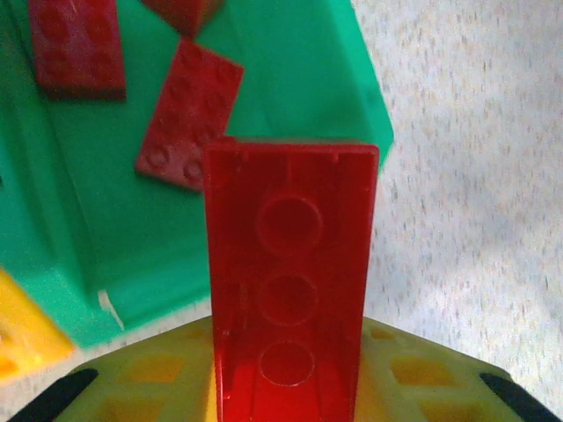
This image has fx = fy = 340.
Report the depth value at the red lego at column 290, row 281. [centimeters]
The red lego at column 290, row 281 sits about 7 cm away.
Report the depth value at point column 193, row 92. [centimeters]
That's 15 cm.
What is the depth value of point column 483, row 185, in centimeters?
Around 24 cm.
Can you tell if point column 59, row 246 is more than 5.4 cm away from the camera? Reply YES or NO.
YES.
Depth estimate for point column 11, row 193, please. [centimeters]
Its depth is about 8 cm.
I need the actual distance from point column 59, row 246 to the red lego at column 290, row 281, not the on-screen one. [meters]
About 0.07 m, straight-line.
